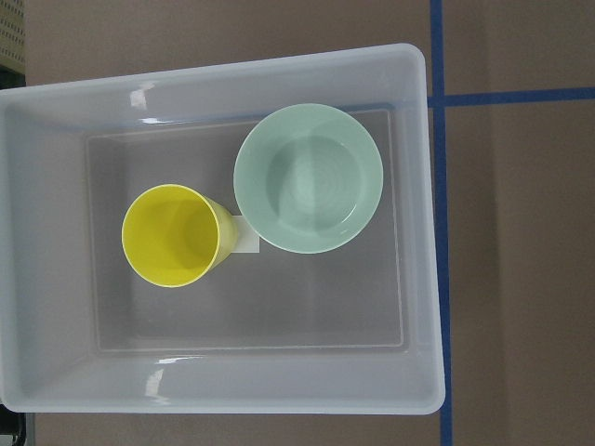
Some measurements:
What's the spatial distance between the upright pale green bowl near column 309, row 177 and point column 149, row 43 (centimetres)?
Answer:
20.2 centimeters
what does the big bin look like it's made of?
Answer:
it looks like translucent plastic.
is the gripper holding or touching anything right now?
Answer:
no, nothing in view looks like it's being held or touched by a gripper.
what depth is point column 469, row 190 at
Answer in centimetres.
Answer:
37.0 centimeters
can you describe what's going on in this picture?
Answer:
a translucent whitish bin sits on a brown surface marked with blue lines, seen from above. inside it are a yellow cup and a pale green bowl, both empty, with a small white patch between them. bits of other objects show at the left edge.
